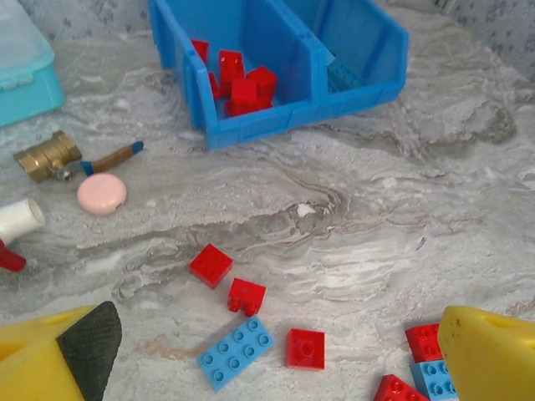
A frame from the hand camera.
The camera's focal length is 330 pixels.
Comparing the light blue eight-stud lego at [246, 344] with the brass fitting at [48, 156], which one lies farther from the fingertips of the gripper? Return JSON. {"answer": "brass fitting"}
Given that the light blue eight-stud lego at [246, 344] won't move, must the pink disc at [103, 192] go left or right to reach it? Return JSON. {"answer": "right"}
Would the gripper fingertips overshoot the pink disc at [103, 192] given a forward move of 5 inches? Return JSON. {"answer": false}
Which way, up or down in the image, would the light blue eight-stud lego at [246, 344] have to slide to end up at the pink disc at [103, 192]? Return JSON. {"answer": "up"}
